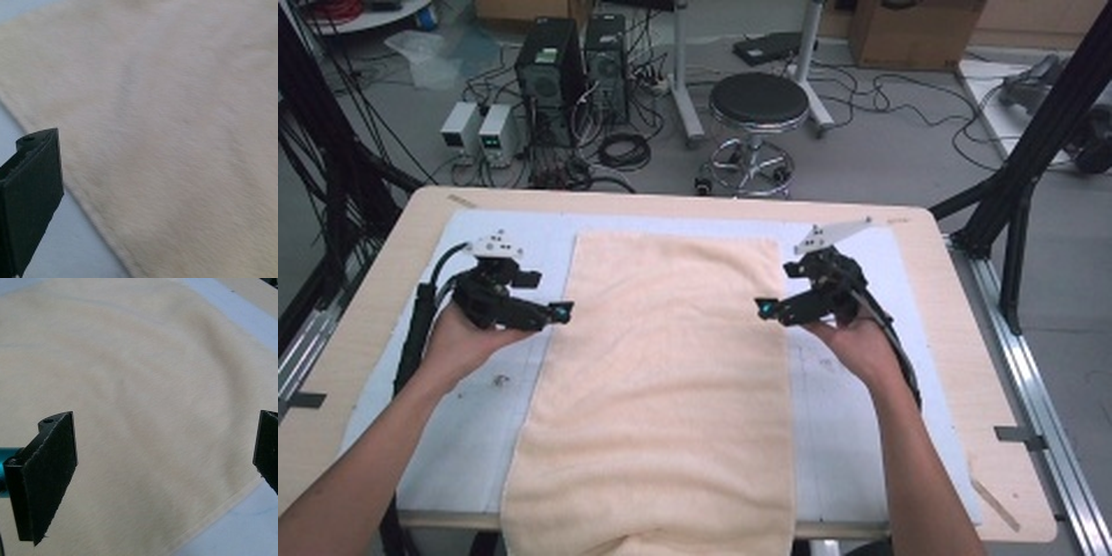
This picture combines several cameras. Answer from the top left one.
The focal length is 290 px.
How distant is pixel 205,223 from the towel at 194,105? [inches] Round it.

4 inches

what depth is pixel 205,223 at
A) 13 inches
B) 24 inches
C) 7 inches
D) 44 inches

C)

quick q: the towel at 194,105 under 5 inches from the cam?
A) Yes
B) No

B)

Quick one: depth of pixel 243,142?
A) 3 inches
B) 2 inches
C) 9 inches
D) 5 inches

C)

i need the depth for pixel 184,4
A) 5 inches
B) 12 inches

B)

Is pixel 71,129 less than 20 inches from the camera?
A) No
B) Yes

B)

